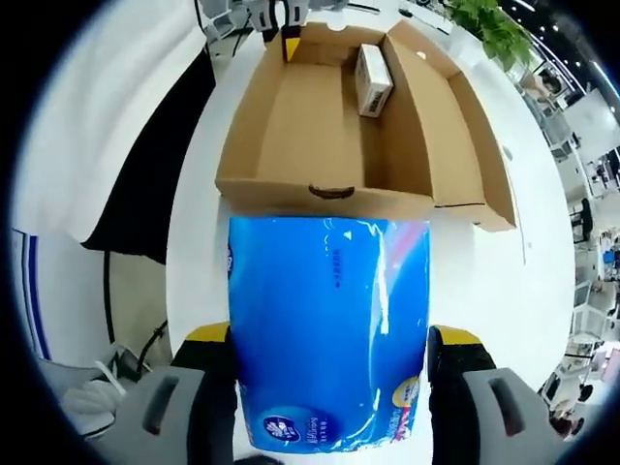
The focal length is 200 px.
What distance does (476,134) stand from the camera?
0.217 metres

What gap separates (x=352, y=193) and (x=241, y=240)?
0.078 meters

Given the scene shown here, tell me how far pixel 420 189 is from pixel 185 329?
0.898 feet

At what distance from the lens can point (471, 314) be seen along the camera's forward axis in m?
0.217

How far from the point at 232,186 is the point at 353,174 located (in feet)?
0.470

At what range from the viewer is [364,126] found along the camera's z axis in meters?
0.239

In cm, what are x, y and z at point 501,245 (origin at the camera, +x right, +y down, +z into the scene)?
(28.9, 1.4, 24.7)

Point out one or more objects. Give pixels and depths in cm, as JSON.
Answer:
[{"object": "small white carton", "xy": [373, 79], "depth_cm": 18.2}, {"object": "soft blue plastic-wrapped tissue pack", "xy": [329, 329], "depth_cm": 6.8}]

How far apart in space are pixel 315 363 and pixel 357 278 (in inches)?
1.42

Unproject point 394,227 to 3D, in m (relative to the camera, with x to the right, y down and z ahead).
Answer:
(0.027, -0.004, 0.077)

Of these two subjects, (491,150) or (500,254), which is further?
(500,254)

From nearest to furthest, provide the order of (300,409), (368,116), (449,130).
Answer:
(300,409)
(449,130)
(368,116)

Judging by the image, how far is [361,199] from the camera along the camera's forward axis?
133 millimetres

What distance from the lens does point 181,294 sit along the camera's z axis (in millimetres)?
178

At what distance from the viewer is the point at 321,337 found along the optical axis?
67 millimetres

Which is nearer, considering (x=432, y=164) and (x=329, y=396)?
(x=329, y=396)

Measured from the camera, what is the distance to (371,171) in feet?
0.745

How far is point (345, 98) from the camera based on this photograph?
0.808 ft
